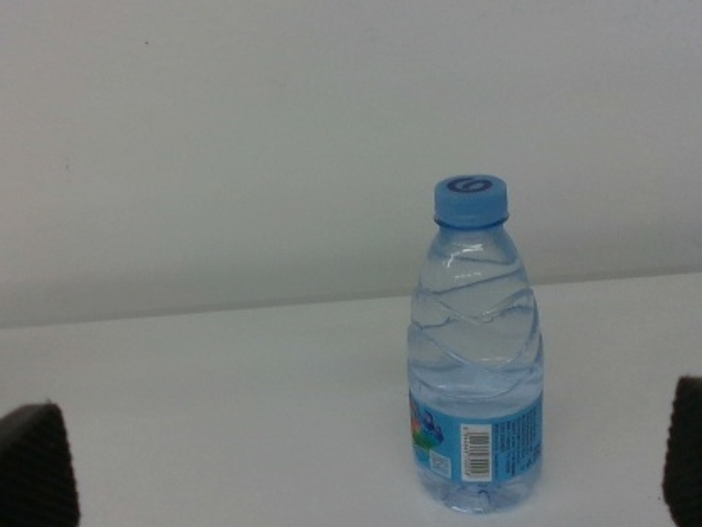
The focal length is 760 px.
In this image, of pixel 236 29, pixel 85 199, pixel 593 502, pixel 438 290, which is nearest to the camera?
pixel 438 290

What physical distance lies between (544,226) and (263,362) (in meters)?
0.270

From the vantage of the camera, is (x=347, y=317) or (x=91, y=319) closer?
(x=347, y=317)

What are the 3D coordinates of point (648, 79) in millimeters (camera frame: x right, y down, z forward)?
(227, -140, 590)

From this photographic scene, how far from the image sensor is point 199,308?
667 mm

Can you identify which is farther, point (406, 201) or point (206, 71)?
point (406, 201)

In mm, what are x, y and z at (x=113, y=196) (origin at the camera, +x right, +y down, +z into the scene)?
(-196, -55, 623)

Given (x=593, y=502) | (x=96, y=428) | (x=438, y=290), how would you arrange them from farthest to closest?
1. (x=96, y=428)
2. (x=593, y=502)
3. (x=438, y=290)

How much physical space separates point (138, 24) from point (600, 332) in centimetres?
40.0

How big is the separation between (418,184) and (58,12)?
30.4 centimetres

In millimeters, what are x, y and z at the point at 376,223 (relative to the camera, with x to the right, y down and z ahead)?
(21, -34, 637)

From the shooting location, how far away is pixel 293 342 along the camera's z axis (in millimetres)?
546

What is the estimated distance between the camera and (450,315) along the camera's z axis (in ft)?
1.085

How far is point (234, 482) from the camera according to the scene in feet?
1.355

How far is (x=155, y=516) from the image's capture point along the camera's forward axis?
15.57 inches

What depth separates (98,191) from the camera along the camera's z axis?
0.620m

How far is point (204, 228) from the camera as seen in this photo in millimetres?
636

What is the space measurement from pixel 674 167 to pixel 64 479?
1.957ft

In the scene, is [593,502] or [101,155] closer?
[593,502]

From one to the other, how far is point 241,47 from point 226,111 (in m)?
0.051

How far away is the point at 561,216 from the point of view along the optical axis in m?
0.636

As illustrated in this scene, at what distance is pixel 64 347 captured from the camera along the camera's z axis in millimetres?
564
